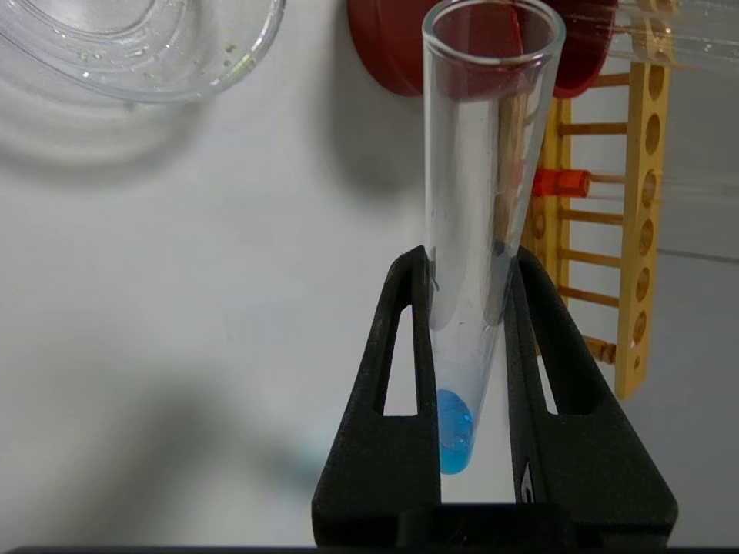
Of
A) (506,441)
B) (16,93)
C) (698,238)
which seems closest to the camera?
(16,93)

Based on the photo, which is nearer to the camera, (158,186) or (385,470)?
(385,470)

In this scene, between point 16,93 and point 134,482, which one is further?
point 134,482

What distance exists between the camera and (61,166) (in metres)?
0.16

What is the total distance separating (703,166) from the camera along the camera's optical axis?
0.42 metres

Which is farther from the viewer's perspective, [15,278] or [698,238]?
[698,238]

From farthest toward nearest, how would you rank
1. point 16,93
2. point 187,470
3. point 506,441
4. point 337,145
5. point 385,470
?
point 506,441
point 337,145
point 187,470
point 16,93
point 385,470

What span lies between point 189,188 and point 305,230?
5.3 centimetres

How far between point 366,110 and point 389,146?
0.072 feet

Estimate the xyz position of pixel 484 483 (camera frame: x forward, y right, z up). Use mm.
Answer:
(371, 88, -157)

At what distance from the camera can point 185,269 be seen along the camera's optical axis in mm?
192

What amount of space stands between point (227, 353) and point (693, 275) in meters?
0.44

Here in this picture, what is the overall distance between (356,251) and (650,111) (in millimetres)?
173

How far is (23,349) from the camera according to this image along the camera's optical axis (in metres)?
0.16

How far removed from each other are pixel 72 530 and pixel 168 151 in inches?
5.27

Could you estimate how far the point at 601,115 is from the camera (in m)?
0.40

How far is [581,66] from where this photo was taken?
0.20 metres

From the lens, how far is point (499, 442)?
14.86 inches

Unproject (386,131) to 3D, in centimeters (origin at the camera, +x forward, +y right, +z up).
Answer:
(24.7, 0.9, 7.1)

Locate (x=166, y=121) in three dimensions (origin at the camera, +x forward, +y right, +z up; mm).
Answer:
(180, -69, 53)

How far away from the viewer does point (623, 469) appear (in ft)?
0.26

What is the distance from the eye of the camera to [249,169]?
202mm

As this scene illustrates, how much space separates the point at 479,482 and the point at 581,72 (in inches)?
11.50
